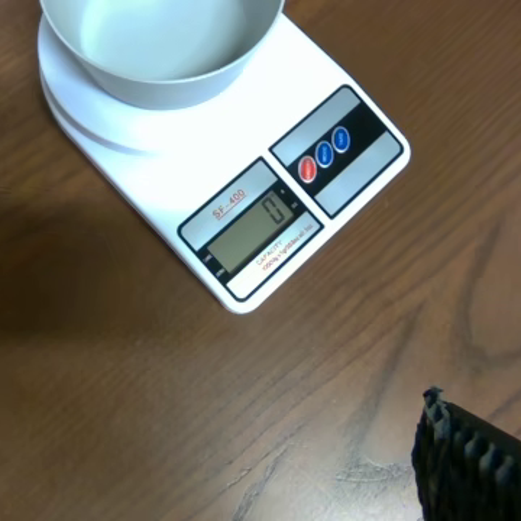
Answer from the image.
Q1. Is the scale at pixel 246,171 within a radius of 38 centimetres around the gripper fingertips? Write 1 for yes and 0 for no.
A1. 1

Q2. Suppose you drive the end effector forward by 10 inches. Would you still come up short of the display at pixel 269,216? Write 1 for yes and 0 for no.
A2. 0

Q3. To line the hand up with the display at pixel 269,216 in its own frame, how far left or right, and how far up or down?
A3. It's 1.6 inches to the right and 0.9 inches down in the gripper's frame.

